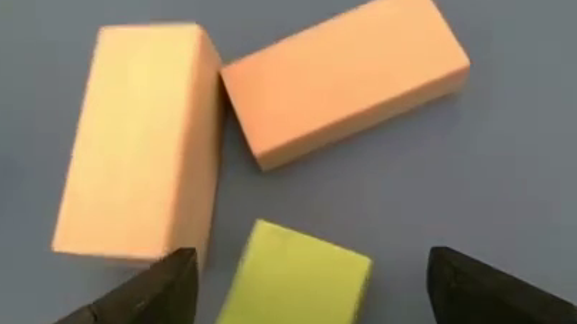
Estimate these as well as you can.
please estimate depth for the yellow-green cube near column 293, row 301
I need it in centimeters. I'd say 9.5 centimeters.
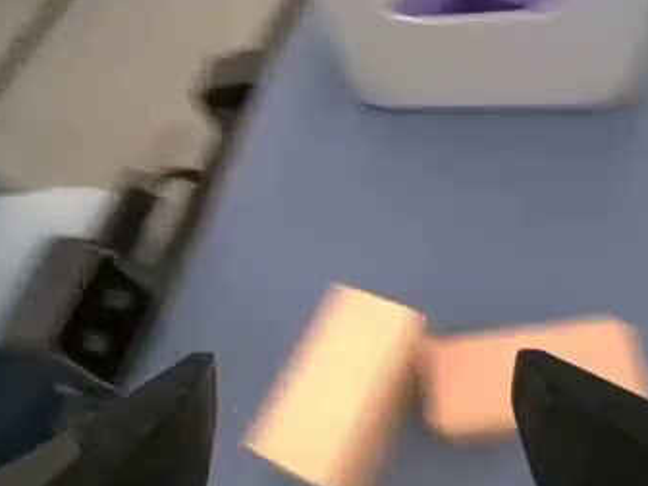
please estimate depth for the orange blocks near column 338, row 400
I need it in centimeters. I'd say 18.0 centimeters.
